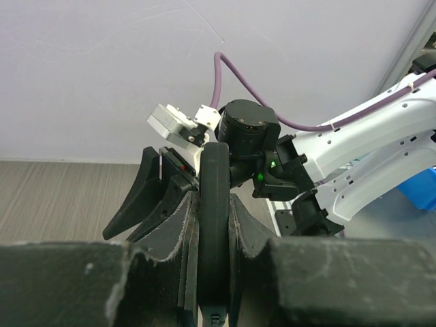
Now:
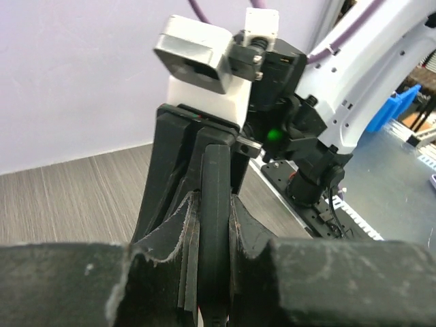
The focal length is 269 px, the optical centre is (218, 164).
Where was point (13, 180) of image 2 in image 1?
[91, 168]
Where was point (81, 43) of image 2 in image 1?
[156, 85]
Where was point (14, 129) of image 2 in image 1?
[103, 134]
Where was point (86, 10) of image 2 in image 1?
[163, 65]
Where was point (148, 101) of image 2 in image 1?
hidden
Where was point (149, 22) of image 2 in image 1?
[208, 77]
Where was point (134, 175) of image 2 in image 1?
hidden
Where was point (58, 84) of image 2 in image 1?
[136, 110]
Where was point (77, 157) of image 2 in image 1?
[136, 163]
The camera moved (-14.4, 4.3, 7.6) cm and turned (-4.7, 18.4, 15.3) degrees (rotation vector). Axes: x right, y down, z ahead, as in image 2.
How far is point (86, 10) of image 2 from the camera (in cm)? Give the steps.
Match in image 1: (163, 65)
Lens distortion: small
Without the rotation = (163, 65) rotated by (4.7, -18.4, -15.3) degrees = (26, 56)
Disparity in x = 26 − 86 = -60 px
Pixels from centre = 26 − 218 = -192 px
Depth = (focal length × move right − pixels from centre × move ahead) / disparity = (269 × (-14.4) − (-192) × 7.6) / (-60) = (-3873.6 − (-1459.2)) / (-60) = -2414.4 / (-60) = 40.2 cm
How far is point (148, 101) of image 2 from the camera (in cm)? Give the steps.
Match in image 1: hidden, so can't triangulate
Depth ≈ 57.0 cm
